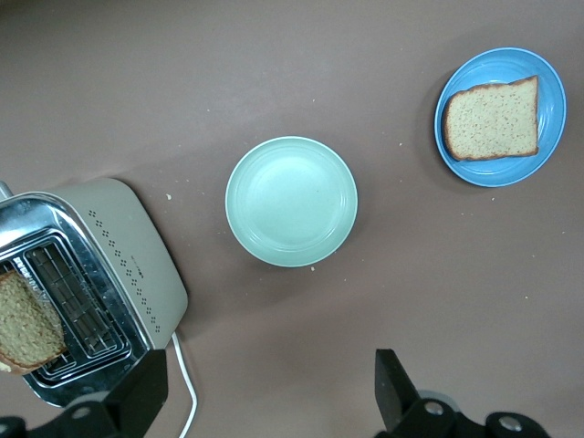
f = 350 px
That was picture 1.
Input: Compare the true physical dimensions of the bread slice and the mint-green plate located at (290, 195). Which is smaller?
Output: The bread slice.
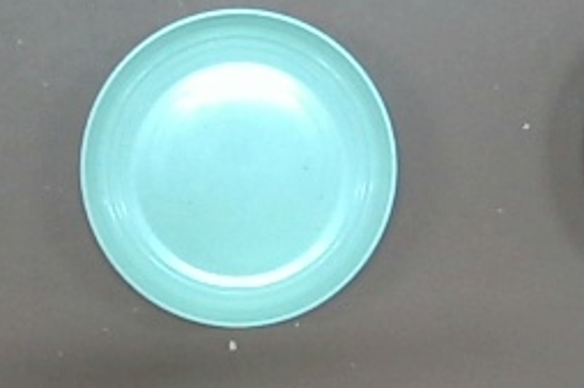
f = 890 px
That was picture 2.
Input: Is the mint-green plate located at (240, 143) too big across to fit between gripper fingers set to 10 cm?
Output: Yes.
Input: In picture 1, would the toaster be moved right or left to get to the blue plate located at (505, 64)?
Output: Right.
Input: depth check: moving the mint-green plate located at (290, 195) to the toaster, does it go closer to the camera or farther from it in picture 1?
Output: Closer.
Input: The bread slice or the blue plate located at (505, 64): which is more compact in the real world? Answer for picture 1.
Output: The bread slice.
